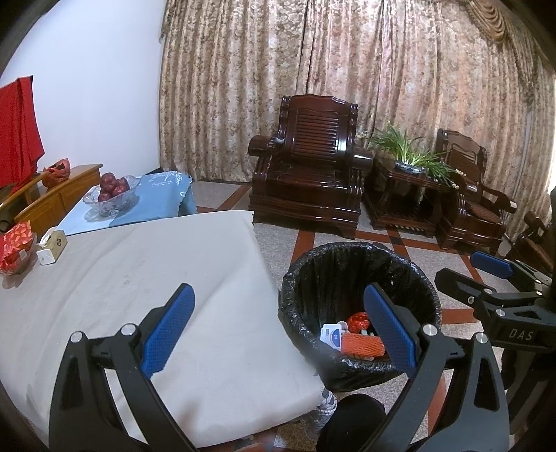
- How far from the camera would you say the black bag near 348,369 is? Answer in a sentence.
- From where the picture was taken, the black bag near 348,369 is about 10.0 inches away.
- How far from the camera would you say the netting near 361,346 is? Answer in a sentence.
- From where the picture was taken, the netting near 361,346 is about 18.3 inches away.
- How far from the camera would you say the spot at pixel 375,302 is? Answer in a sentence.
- From where the picture was taken, the spot at pixel 375,302 is about 3.8 inches away.
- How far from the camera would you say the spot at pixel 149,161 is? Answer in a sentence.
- From where the picture was taken, the spot at pixel 149,161 is about 85.6 inches away.
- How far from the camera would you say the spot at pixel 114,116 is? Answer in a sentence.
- From where the picture was taken, the spot at pixel 114,116 is about 55.5 inches away.
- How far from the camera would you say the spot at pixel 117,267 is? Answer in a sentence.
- From where the picture was taken, the spot at pixel 117,267 is about 16.6 inches away.
